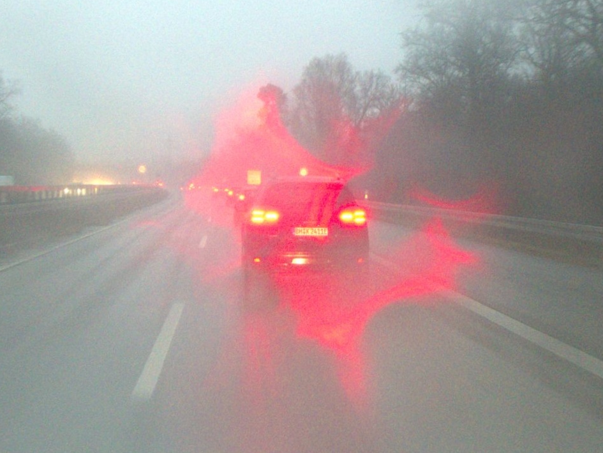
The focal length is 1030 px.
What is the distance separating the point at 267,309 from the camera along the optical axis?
536 inches

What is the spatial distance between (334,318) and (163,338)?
3608mm

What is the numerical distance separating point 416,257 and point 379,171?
3.99ft

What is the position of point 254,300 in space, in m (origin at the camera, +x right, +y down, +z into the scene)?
(-0.61, 0.92, 13.53)

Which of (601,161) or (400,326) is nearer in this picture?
(400,326)

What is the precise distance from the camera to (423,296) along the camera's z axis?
1373 cm

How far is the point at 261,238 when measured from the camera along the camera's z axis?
13625mm

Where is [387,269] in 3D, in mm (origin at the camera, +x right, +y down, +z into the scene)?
(1142, 540, 13785)

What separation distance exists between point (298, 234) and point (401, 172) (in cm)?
156

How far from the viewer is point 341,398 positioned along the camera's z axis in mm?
7621

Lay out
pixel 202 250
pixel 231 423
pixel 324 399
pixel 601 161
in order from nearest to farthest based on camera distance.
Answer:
1. pixel 231 423
2. pixel 324 399
3. pixel 202 250
4. pixel 601 161

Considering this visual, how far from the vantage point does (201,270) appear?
1360 cm

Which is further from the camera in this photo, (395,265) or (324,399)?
(395,265)

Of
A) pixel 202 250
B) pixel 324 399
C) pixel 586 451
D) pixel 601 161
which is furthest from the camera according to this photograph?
pixel 601 161

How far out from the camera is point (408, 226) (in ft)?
45.1

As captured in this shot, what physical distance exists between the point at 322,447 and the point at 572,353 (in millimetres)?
4358

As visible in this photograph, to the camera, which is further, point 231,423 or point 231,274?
point 231,274

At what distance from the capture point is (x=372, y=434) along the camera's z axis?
262 inches

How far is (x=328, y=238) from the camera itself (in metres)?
13.6

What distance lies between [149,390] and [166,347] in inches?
80.1

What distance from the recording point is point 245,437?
6.42m

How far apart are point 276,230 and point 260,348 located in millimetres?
1488

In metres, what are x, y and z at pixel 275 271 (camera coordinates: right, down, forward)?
(-0.34, 0.56, 13.63)
